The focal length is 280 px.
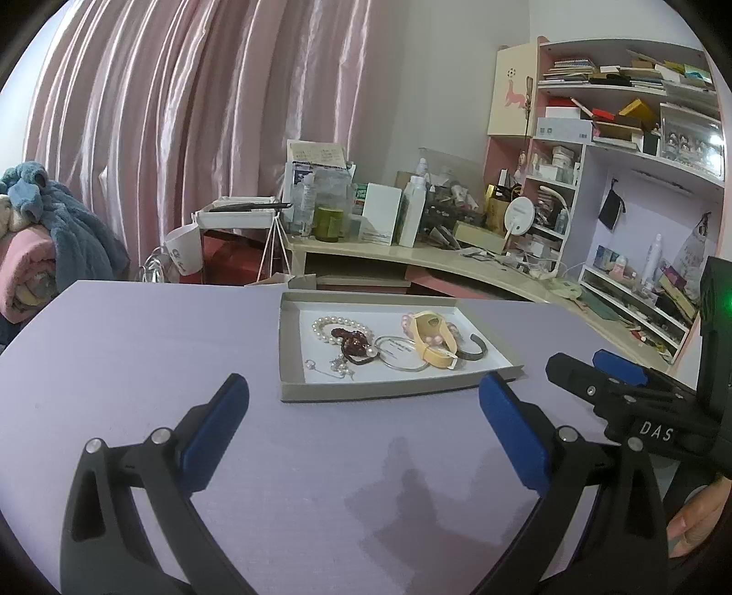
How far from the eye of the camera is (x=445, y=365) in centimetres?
32.9

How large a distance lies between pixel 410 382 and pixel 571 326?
51.8 centimetres

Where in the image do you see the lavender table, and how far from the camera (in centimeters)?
(137, 347), 25.7 centimeters

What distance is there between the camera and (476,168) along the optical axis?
1.14 meters

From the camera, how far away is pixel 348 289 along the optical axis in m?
0.85

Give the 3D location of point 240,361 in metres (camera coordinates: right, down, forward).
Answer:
(-0.139, 0.069, 0.286)

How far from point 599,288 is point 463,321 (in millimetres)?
756

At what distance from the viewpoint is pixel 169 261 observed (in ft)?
2.65

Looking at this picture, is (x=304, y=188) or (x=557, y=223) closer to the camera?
(x=304, y=188)

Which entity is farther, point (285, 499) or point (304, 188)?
point (304, 188)

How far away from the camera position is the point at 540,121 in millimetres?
861

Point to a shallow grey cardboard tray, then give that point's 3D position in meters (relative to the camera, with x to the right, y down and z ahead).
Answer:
(366, 391), at (0.001, 0.089, 0.263)

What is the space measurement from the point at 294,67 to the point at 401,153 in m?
0.59

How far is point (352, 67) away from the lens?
2.649 feet

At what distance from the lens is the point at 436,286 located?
2.848 feet

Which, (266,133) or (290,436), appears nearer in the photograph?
(290,436)

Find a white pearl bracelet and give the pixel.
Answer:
(326,326)

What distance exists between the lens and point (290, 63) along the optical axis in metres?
0.79

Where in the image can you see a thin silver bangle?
(403, 357)

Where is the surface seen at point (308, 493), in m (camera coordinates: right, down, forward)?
(-0.042, 0.144, 0.170)

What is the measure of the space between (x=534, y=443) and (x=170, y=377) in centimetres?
31.1

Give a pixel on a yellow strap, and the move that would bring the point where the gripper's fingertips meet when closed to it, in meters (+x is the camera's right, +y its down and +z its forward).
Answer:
(433, 336), offset (0.095, 0.017, 0.251)

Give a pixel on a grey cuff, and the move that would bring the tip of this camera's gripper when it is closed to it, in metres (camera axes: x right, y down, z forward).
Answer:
(473, 350), offset (0.159, 0.040, 0.255)
